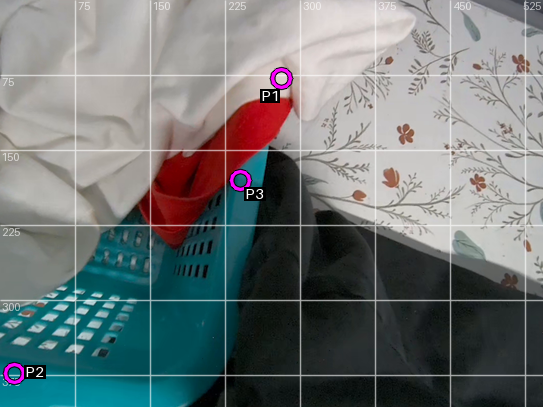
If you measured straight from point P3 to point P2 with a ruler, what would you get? 4.2 in
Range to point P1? 5.8 in
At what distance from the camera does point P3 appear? 5.7 in
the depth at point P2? 4.3 in
